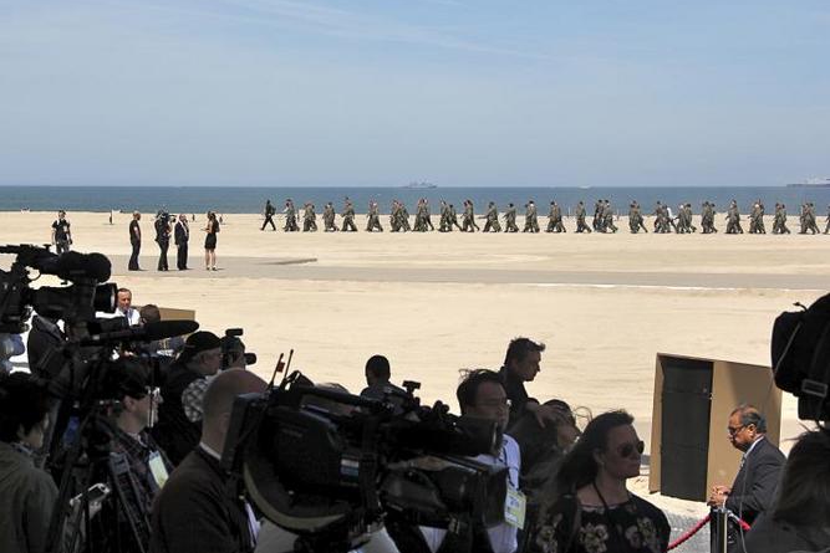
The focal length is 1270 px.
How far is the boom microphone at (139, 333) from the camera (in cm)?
412.5
